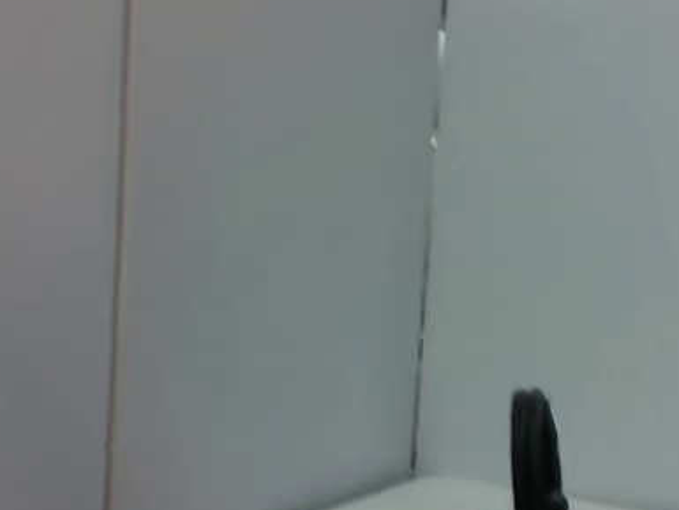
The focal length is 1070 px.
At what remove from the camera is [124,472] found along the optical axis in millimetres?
649

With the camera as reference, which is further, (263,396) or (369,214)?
(369,214)

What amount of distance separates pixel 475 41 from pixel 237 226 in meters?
0.333

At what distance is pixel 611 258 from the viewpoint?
88.8 centimetres

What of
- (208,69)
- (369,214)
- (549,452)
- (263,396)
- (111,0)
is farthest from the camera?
(369,214)

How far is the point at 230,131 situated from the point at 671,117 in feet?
1.207

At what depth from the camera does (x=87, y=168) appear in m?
0.607

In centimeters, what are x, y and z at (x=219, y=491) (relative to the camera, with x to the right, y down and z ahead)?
(-8.2, 16.2, 73.1)

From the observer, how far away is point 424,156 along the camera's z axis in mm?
949

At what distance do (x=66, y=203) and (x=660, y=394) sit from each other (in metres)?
0.515

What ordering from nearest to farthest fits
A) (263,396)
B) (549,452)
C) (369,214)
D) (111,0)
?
1. (549,452)
2. (111,0)
3. (263,396)
4. (369,214)

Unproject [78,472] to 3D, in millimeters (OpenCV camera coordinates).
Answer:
(-150, 125, 617)

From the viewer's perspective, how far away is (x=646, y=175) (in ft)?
2.859

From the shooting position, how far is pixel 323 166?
81.0cm

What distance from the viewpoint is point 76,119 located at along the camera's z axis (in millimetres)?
598

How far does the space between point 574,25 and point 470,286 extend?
23.7 cm

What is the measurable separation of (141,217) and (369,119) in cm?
27.2

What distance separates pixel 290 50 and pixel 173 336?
8.80 inches

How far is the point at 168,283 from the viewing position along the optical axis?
671 millimetres

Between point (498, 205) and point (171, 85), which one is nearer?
point (171, 85)

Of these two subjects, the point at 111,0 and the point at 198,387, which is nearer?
the point at 111,0

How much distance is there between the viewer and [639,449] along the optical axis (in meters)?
0.882

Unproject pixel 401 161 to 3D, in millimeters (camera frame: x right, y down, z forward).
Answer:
(52, -79, 911)
